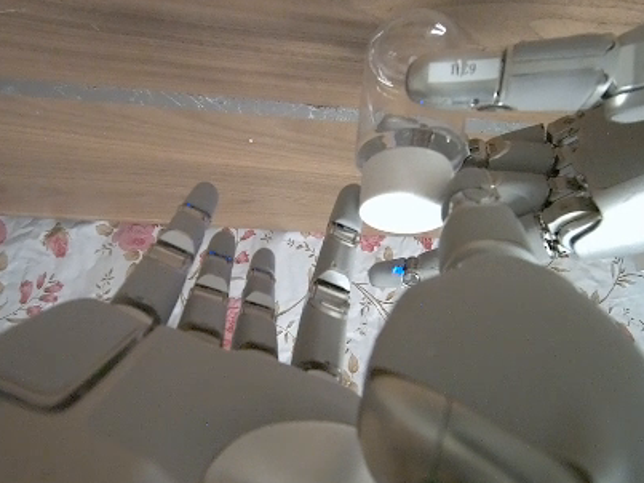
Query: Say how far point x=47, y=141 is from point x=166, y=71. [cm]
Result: around 16.7 centimeters
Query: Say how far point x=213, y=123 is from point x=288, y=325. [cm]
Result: around 30.3 centimeters
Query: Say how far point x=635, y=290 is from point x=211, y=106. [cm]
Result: around 81.9 centimeters
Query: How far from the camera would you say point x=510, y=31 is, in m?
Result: around 0.277 meters
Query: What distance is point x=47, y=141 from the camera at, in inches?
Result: around 13.4 inches
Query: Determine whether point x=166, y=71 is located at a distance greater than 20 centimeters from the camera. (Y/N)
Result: Y
